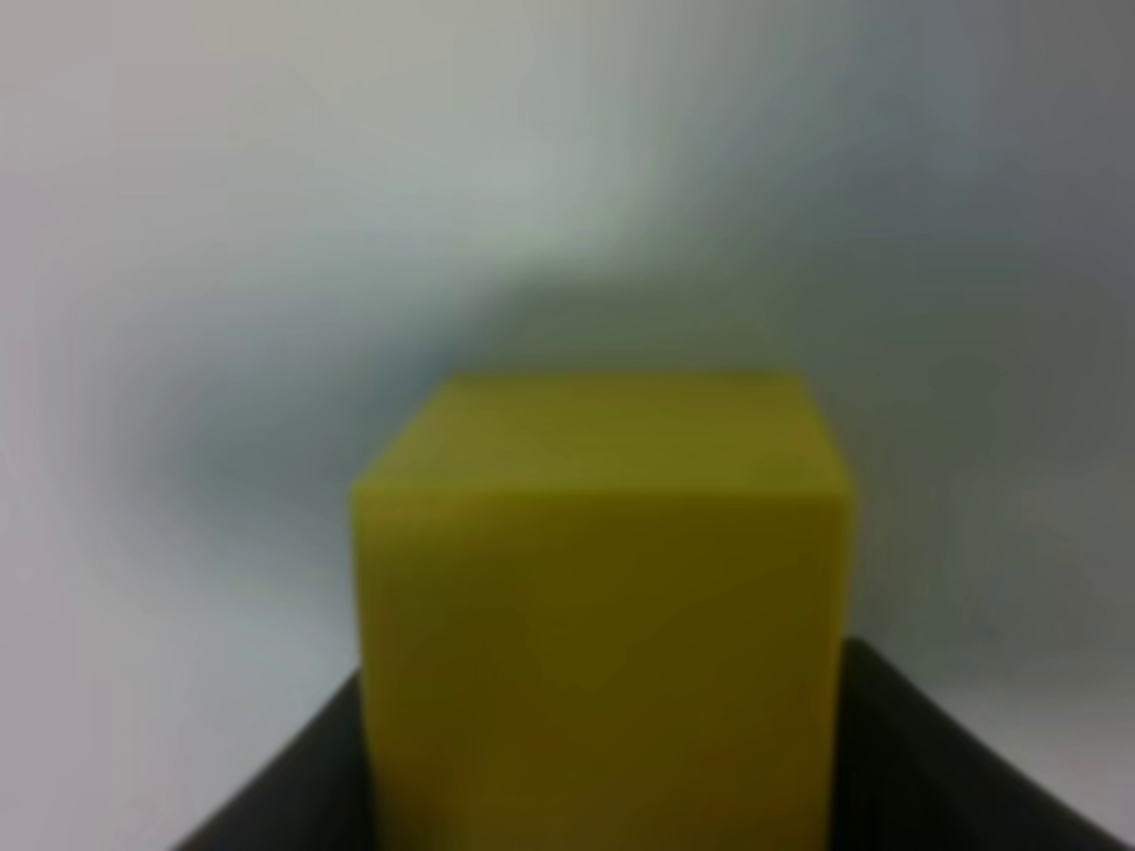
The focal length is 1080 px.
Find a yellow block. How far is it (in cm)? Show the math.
Position in the image: (605, 603)
Endpoints: (359, 612), (841, 612)
Size in pixels = 841 - 359 = 482 px
True size ≈ 4.4 cm
Distance = focal length * true size / size in pixels = 1080 * 4.4 / 482 = 9.9 cm
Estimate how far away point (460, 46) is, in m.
0.12
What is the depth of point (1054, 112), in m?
0.11
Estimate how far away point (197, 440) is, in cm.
13.6
